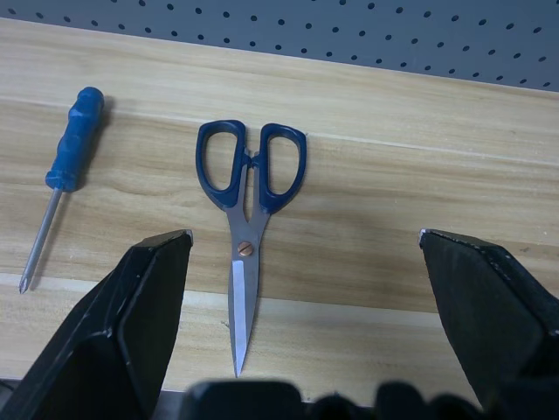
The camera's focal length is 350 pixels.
- Along the viewing direction, how far away is the scissors near 247,226? Roughly is fine. Write numbers in words.
- Twenty-three centimetres.
- Give the depth of the surface at 77,116 relative to the camera. Roughly is fine. Write numbers in words.
- Twenty-four centimetres.
- From the camera, how far is the surface at 298,101? Roughly is fine. Write numbers in words.
- Thirty centimetres.
